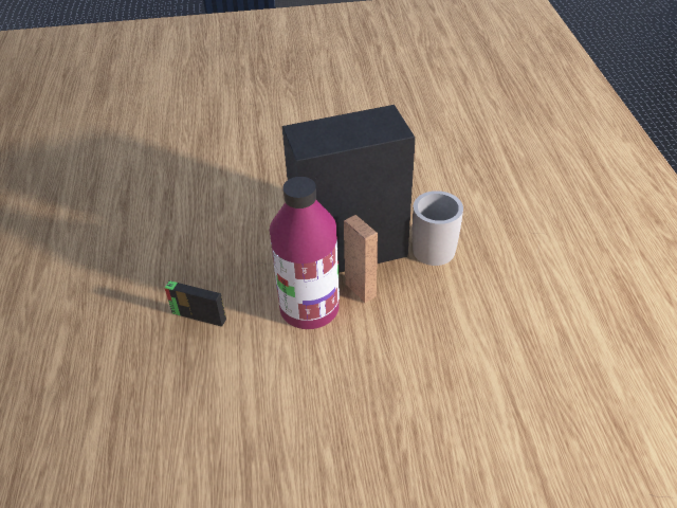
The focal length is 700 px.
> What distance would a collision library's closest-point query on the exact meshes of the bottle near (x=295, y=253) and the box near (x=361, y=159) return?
0.005 meters
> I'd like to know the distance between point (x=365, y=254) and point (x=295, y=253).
0.083 meters
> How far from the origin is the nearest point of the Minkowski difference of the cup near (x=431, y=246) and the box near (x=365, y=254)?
0.070 meters
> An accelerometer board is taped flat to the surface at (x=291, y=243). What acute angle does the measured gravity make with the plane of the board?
29 deg
